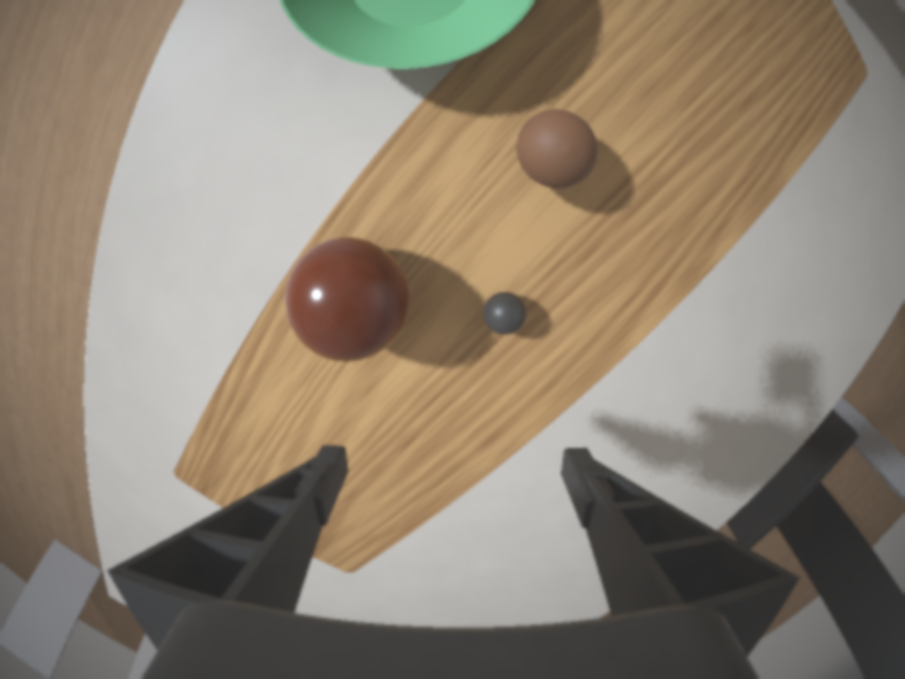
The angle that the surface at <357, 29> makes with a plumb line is 44 degrees.
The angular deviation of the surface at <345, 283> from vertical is 55 degrees.
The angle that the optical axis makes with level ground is 63 degrees.
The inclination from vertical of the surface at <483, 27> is 42 degrees.
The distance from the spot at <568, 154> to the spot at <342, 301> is 13cm.
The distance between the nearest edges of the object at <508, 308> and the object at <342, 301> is 5cm.
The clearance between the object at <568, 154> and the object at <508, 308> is 7cm.
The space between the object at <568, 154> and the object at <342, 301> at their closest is 8cm.
